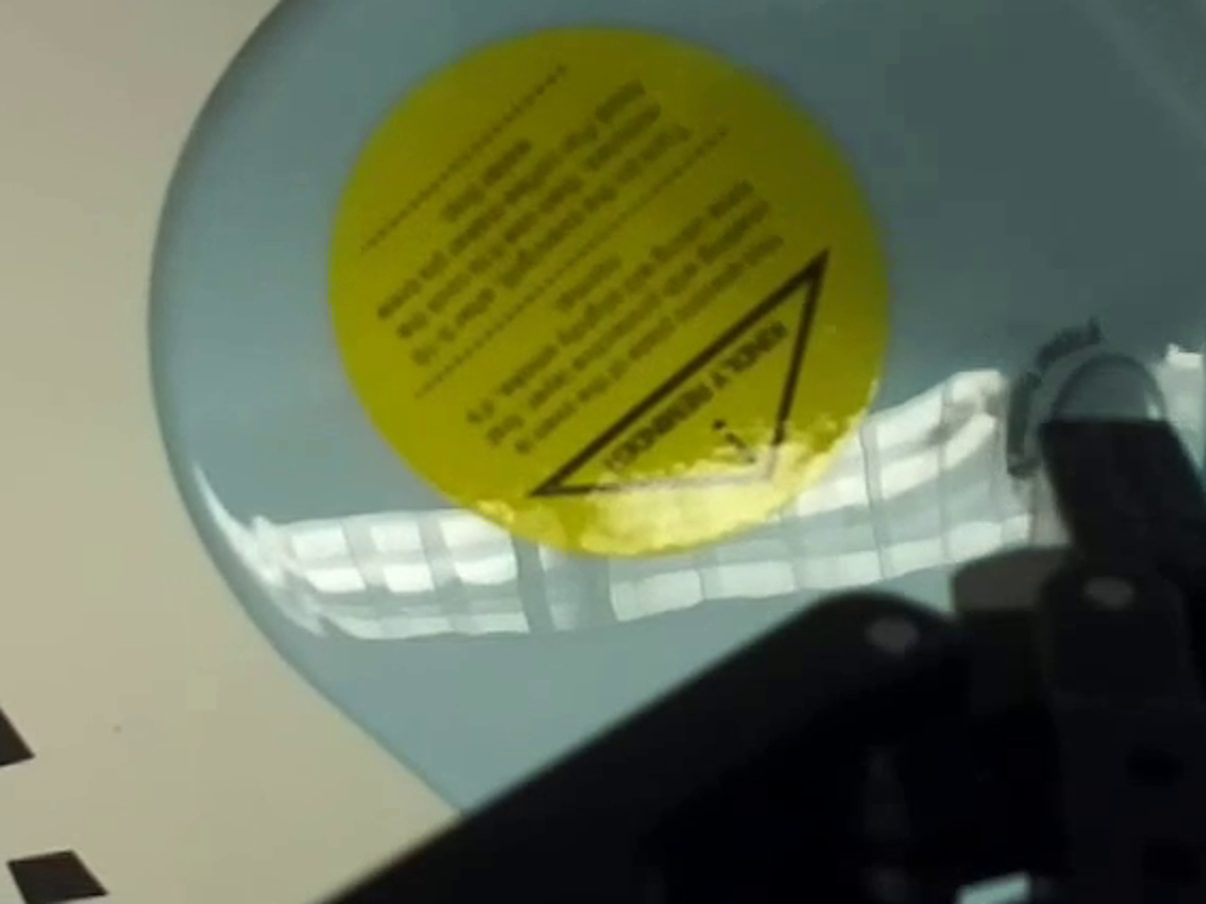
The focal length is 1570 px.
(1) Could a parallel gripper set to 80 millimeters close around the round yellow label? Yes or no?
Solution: Yes.
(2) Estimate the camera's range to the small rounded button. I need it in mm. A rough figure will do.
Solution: 179 millimeters.
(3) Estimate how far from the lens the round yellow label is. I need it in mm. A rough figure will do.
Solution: 180 millimeters.
